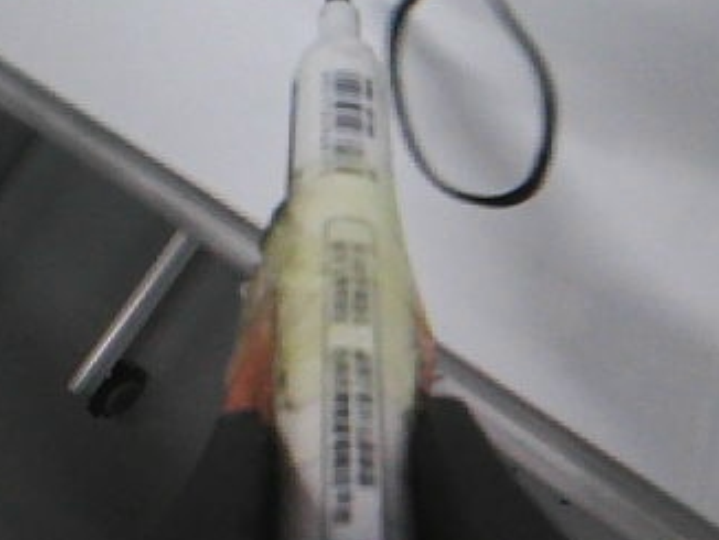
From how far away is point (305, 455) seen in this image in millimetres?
104

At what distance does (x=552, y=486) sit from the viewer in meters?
0.26

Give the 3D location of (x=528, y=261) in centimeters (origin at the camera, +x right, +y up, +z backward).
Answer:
(3.4, 0.2, -21.9)

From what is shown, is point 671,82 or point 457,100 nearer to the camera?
point 671,82

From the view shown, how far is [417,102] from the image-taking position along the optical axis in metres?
0.21

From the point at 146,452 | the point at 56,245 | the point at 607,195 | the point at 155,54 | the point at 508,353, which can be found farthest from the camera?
the point at 56,245

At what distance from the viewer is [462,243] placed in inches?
9.10

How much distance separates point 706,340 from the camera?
198 mm

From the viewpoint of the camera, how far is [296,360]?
11.4 cm

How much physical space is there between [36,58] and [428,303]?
146mm

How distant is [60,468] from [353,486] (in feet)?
4.05

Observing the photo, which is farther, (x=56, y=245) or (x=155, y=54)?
(x=56, y=245)

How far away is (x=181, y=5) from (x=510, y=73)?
0.09m

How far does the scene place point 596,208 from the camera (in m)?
0.20

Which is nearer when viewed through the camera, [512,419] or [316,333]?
[316,333]

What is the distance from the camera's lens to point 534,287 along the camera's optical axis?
0.732ft

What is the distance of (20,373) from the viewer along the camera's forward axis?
1320 mm

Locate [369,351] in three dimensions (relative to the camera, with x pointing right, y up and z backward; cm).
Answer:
(0.1, -0.8, -11.3)

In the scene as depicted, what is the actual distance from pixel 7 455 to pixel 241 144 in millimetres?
1129

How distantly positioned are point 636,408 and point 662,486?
0.86 inches

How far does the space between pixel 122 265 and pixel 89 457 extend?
22.6 centimetres

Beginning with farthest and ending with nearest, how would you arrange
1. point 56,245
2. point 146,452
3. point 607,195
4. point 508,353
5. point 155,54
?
point 56,245, point 146,452, point 155,54, point 508,353, point 607,195

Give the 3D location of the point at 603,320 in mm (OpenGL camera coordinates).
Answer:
(48, -10, -214)
